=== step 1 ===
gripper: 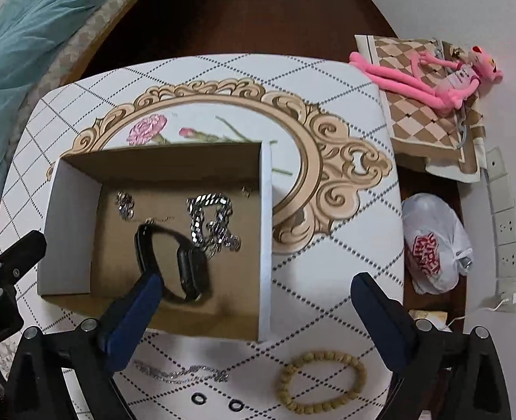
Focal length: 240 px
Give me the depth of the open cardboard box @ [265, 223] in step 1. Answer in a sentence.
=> That's 132 mm.
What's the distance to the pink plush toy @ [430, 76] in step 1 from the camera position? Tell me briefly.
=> Depth: 524 mm.
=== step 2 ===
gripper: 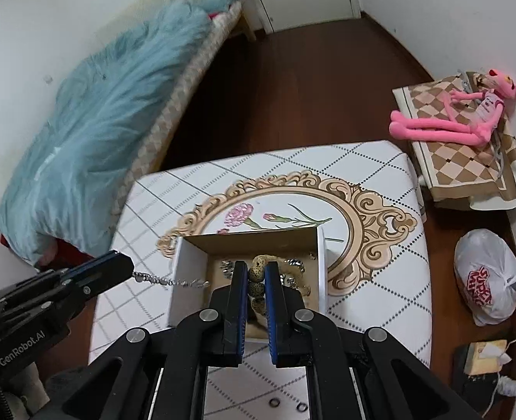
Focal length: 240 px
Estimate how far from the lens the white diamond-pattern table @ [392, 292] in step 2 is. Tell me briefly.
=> Depth: 244 mm.
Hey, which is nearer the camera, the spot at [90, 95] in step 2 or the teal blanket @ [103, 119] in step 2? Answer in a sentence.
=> The teal blanket @ [103, 119] in step 2 is the nearer one.
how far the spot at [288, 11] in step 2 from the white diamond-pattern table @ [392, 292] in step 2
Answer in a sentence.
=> The distance is about 2351 mm.
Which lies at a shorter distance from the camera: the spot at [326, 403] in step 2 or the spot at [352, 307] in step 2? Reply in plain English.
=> The spot at [326, 403] in step 2, by the look of it.
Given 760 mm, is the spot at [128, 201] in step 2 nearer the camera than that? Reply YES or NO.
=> YES
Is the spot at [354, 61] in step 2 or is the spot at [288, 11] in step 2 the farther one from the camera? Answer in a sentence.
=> It's the spot at [288, 11] in step 2.
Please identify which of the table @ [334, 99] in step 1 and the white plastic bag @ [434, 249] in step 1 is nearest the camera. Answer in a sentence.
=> The table is the nearer one.
